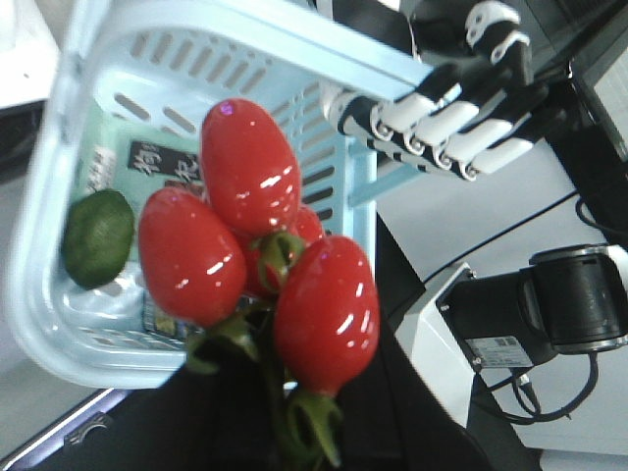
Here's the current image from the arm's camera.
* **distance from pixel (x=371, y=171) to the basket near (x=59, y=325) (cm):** 22.3
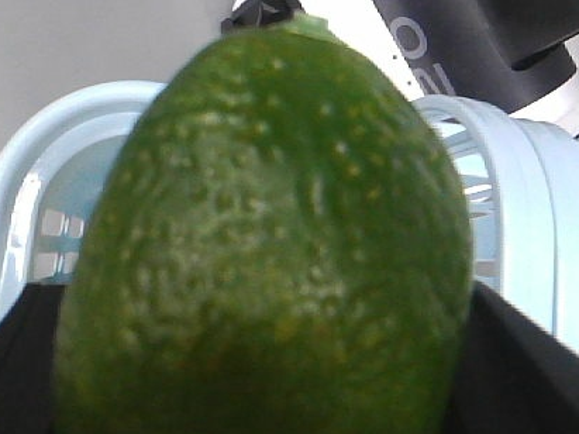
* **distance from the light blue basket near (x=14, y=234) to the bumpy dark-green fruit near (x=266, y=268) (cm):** 19.8
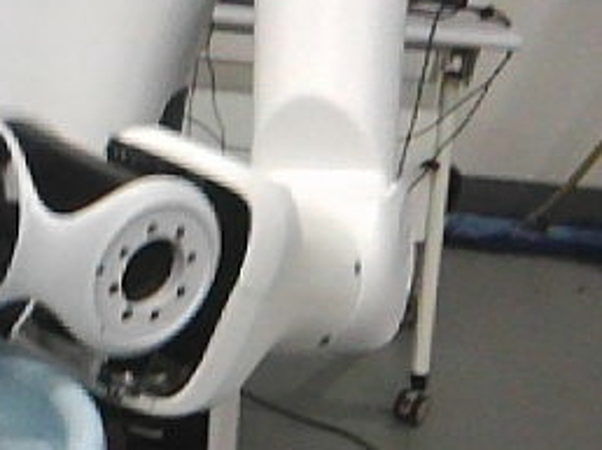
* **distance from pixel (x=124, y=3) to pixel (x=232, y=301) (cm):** 29.9
